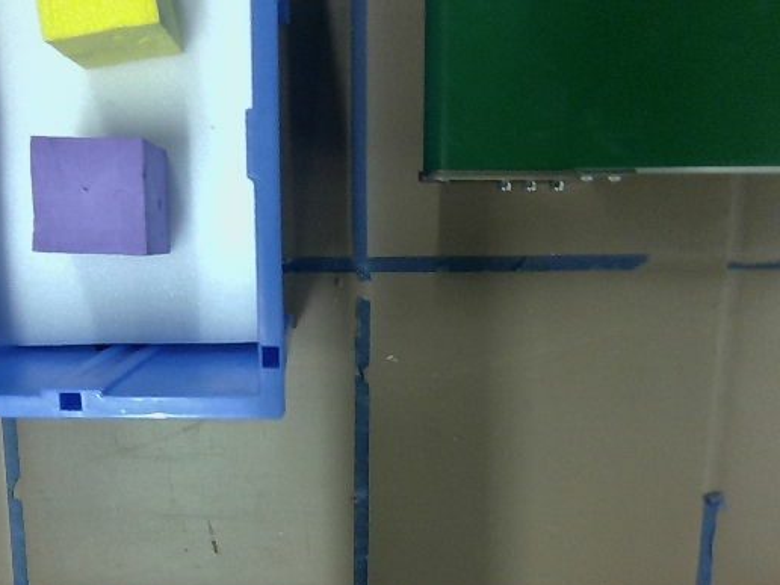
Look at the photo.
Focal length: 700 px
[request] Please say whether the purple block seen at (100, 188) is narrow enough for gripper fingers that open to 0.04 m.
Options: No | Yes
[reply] No
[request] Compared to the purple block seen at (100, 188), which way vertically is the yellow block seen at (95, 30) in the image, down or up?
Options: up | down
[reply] up
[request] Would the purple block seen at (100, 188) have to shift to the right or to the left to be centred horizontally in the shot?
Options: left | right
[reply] right
